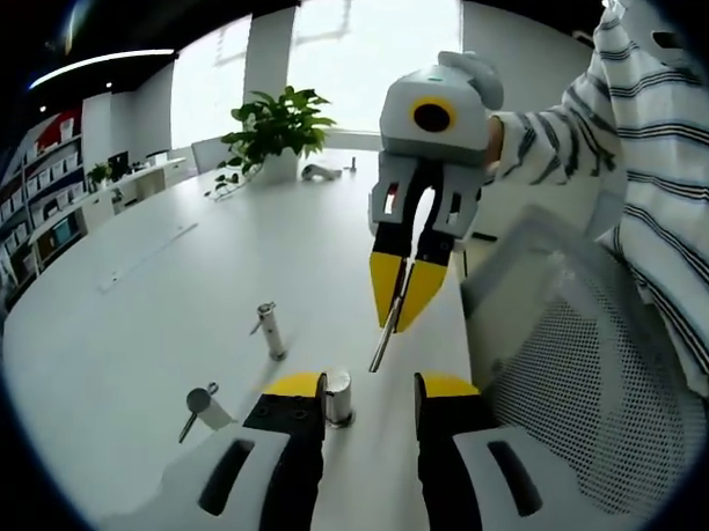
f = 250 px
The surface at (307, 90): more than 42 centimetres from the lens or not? Yes
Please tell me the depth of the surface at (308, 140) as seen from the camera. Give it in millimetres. 758 millimetres
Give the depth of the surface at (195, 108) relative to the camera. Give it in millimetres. 2511 millimetres
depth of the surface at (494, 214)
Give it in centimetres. 209.0 centimetres
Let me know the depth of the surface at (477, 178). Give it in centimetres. 15.0 centimetres
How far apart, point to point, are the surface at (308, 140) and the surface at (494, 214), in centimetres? 202.8 centimetres
